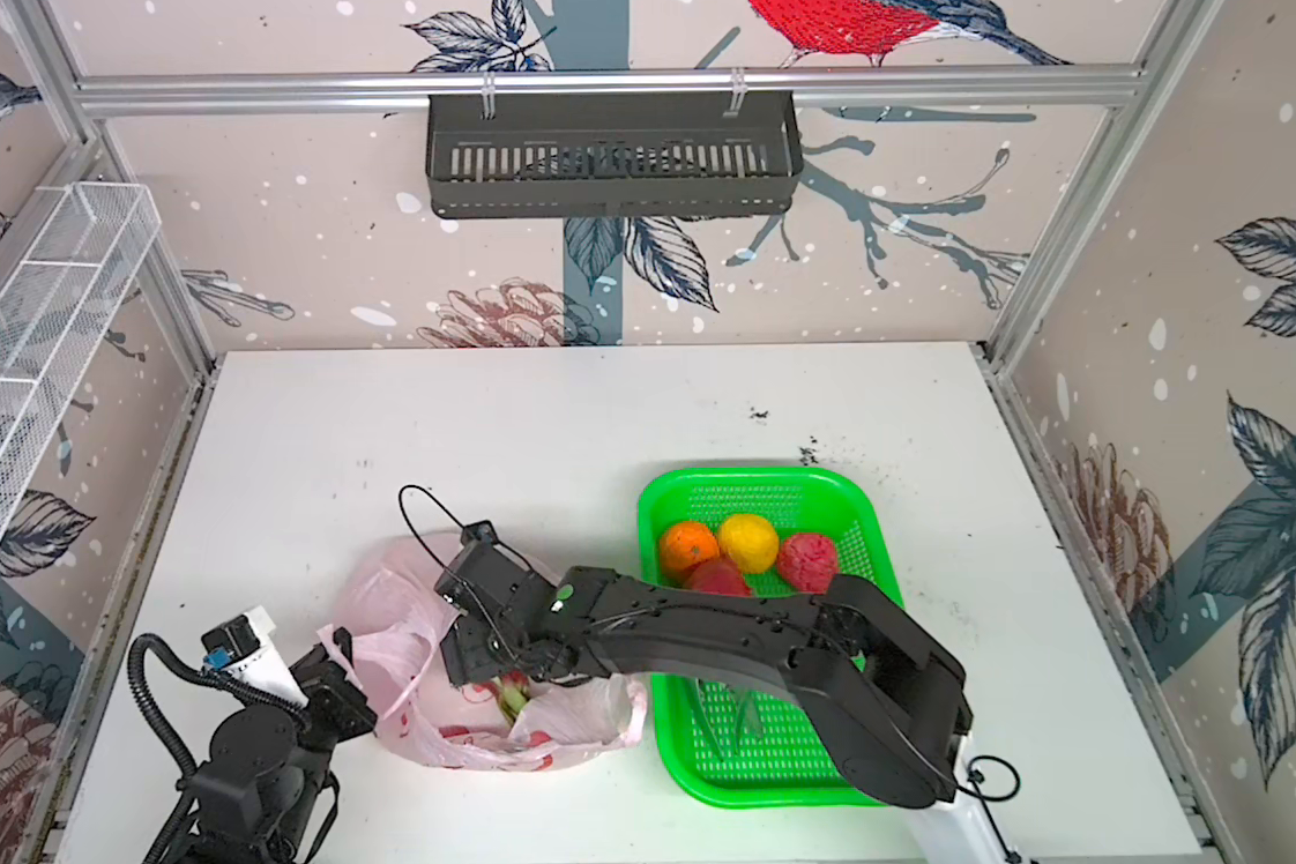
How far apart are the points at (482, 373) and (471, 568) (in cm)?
61.1
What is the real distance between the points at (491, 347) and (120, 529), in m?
0.570
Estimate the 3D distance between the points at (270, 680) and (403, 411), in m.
0.567
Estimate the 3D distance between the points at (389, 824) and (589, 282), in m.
0.744
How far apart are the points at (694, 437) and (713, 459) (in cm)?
4.4
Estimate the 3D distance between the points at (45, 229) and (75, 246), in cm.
5.4
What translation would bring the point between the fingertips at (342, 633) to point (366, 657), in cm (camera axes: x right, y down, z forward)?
2.3, 2.2, -0.3
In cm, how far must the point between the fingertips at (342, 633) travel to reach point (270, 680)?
11.0
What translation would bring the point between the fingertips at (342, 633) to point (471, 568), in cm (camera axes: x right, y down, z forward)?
13.0, -7.5, -8.5
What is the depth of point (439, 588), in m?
0.721
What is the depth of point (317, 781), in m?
0.659
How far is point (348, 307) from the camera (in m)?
1.243
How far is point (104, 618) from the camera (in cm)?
103.0
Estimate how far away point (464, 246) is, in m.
1.157
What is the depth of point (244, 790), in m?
0.554
